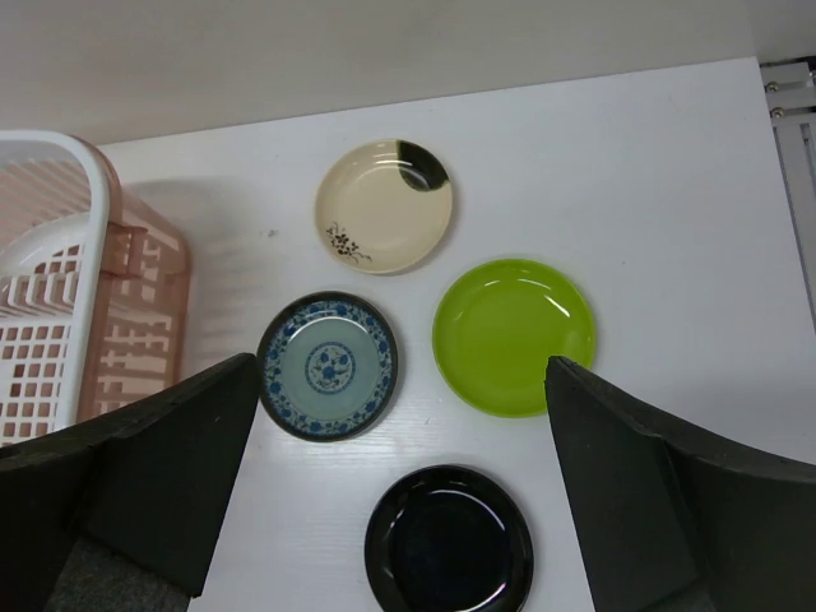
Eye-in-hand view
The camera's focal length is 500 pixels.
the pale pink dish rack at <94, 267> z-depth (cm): 39.8
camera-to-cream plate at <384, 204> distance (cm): 54.2
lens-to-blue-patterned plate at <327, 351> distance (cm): 51.6
